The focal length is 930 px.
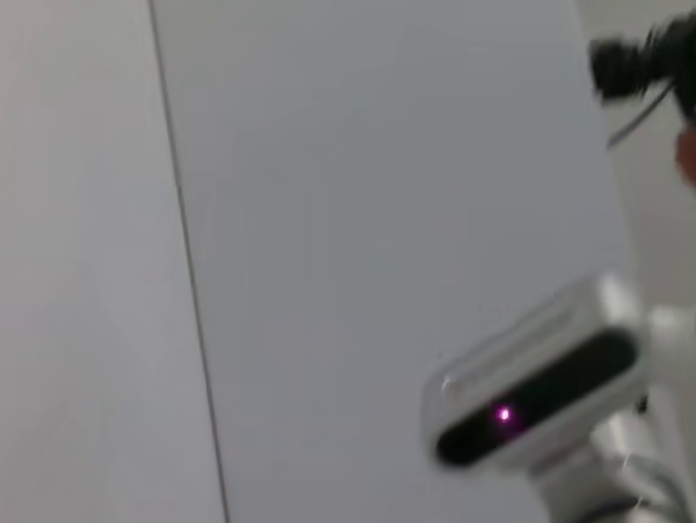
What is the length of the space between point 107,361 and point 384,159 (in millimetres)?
301

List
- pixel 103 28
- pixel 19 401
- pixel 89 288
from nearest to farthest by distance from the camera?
pixel 19 401, pixel 89 288, pixel 103 28

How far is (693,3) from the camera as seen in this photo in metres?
1.862

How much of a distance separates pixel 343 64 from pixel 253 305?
0.235m

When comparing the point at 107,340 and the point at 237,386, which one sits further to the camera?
the point at 237,386

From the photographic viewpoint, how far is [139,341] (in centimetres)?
74.2

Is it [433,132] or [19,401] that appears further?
[433,132]

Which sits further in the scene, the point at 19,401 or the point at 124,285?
the point at 124,285

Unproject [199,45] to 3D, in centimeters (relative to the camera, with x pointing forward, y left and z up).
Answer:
(90.0, 14.2, 20.8)

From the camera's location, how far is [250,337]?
2.740ft

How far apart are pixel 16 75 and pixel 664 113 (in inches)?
57.02

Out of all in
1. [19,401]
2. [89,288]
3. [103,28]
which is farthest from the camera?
[103,28]

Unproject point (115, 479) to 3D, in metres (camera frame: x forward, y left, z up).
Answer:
(0.664, 0.164, -0.154)

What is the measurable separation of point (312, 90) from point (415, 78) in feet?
0.316

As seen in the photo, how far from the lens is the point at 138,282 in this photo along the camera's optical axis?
2.500ft

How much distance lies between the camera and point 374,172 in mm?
831

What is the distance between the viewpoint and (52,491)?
596mm

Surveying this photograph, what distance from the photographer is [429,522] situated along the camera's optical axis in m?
0.765

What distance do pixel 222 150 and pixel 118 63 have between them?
0.120 m

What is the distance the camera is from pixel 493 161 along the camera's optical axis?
0.804 meters

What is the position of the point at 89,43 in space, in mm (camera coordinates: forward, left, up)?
(781, 214, 181)

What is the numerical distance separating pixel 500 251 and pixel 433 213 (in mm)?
68

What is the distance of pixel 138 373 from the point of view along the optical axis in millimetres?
727
